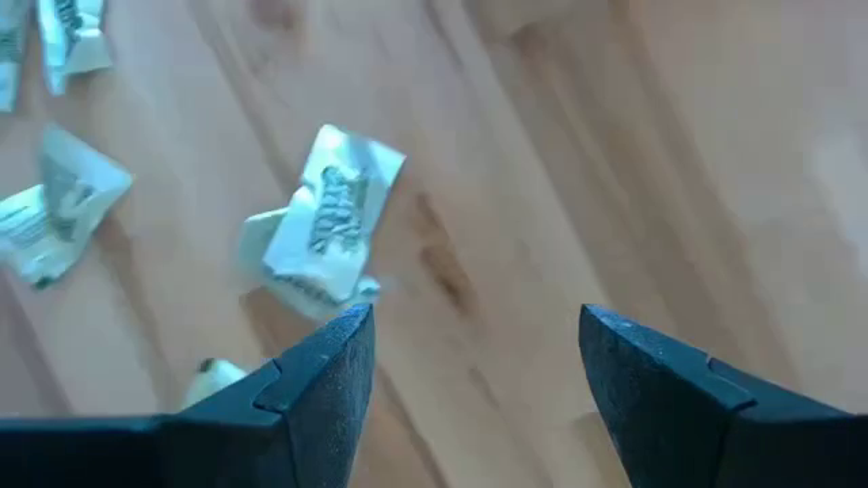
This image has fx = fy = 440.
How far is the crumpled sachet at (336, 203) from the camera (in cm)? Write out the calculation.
Physical span: about 7.3 cm
Edge pixels: (287, 304), (369, 139)
Apparent span = sqrt((369 - 287)^2 + (304 - 139)^2) = 184 px
Depth = focal length * physical span / apparent span = 440 * 7.3 / 184 = 17.5 cm
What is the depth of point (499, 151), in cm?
16.7
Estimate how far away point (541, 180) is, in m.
0.17
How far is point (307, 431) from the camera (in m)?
0.07
